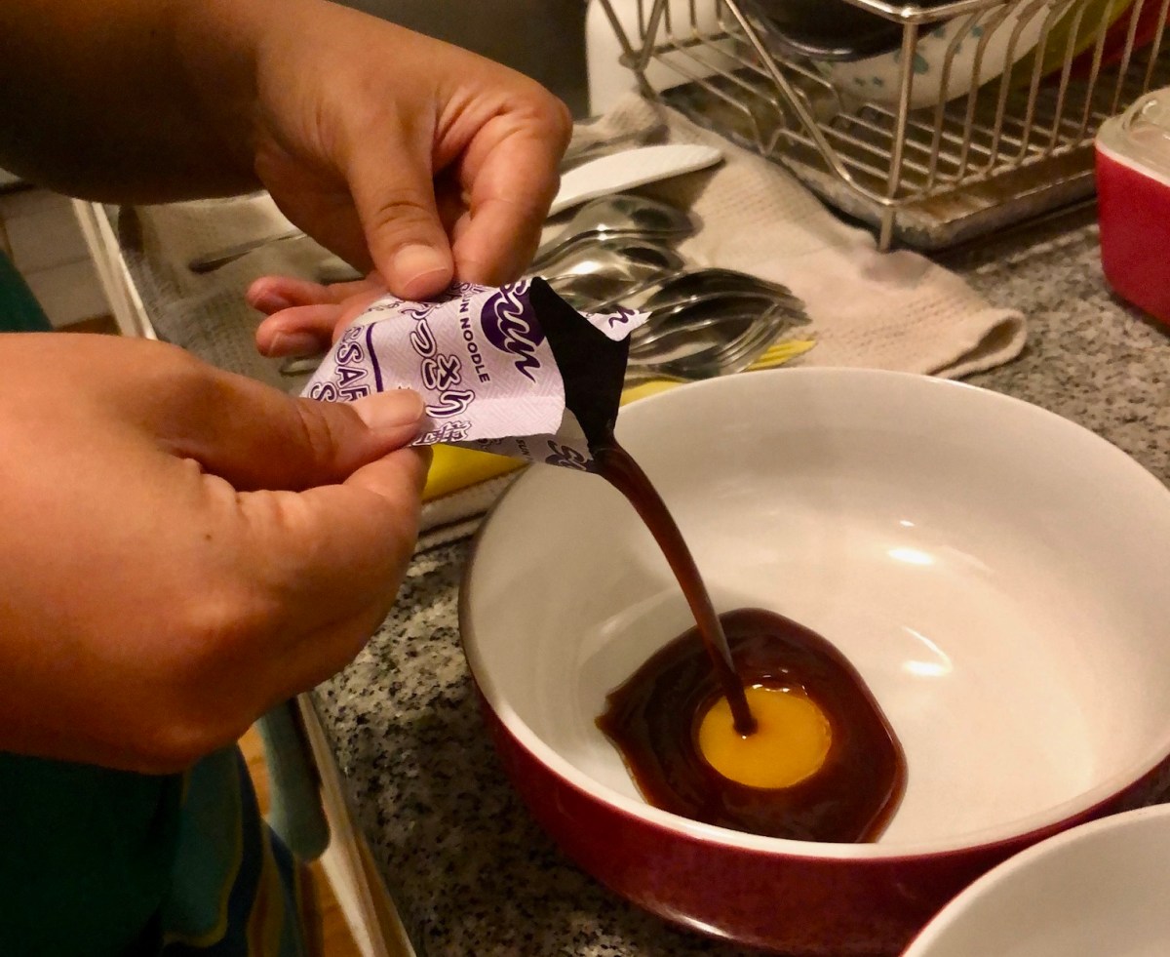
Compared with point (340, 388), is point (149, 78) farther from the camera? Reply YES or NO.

YES

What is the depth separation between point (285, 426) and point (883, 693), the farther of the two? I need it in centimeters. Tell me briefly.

Something like 8.8 cm.

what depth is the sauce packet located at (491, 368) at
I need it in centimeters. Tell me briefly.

About 40.2 cm from the camera.

